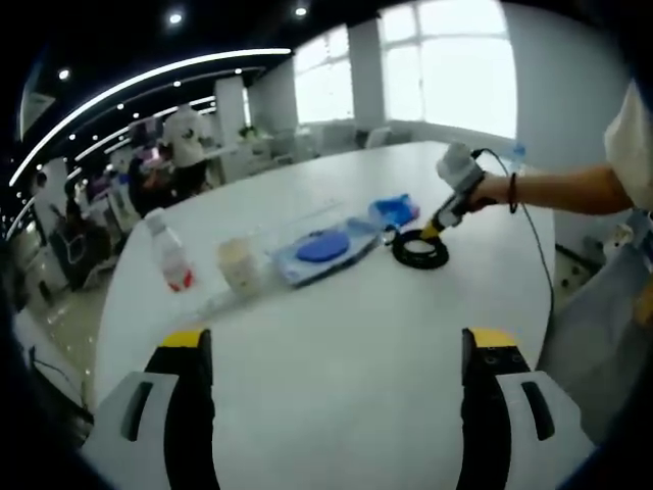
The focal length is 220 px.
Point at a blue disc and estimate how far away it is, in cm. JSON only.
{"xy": [328, 245], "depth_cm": 40.2}
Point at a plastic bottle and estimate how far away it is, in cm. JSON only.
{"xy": [168, 250], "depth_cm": 21.9}
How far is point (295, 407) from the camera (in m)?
0.172
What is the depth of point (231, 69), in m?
3.377
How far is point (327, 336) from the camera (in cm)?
25.3
